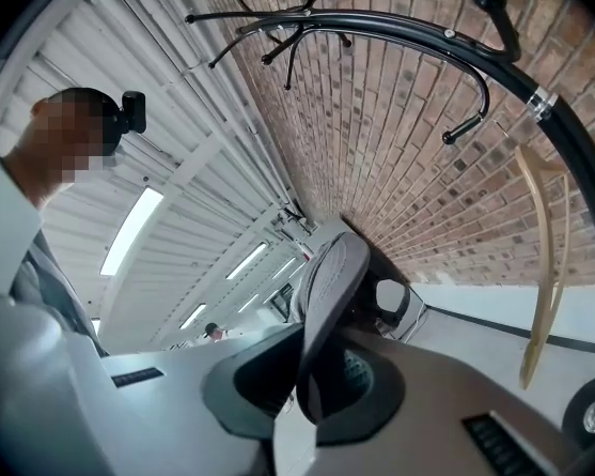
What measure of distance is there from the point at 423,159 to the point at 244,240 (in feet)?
11.041

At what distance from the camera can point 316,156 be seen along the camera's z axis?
1.264 meters

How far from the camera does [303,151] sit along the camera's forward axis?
1378mm

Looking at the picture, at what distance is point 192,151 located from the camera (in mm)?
1522

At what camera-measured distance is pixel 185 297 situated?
11.181 ft

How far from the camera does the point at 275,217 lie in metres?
3.448

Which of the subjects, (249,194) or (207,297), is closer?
(249,194)

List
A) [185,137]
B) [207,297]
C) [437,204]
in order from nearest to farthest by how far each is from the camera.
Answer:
[437,204], [185,137], [207,297]

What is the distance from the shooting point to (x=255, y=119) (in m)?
1.438

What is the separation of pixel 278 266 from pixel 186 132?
3873mm

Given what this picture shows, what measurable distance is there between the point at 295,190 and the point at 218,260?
2.246 meters

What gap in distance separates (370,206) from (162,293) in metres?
3.926

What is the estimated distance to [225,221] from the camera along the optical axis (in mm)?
2798

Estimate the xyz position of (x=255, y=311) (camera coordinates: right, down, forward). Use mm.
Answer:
(-1311, 2274, 4725)

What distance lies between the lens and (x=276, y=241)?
4.509 meters

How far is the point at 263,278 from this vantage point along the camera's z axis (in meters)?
4.621

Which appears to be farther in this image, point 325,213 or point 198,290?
point 198,290

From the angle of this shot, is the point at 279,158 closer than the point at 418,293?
No

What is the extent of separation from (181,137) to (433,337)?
3.056 metres

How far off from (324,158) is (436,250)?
3.422ft

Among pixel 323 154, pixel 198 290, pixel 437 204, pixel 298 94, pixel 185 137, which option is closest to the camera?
pixel 437 204

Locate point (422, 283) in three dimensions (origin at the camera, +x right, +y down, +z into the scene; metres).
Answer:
(1.189, 0.443, 1.265)

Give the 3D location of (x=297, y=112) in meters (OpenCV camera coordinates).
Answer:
(-0.013, -0.863, 0.960)
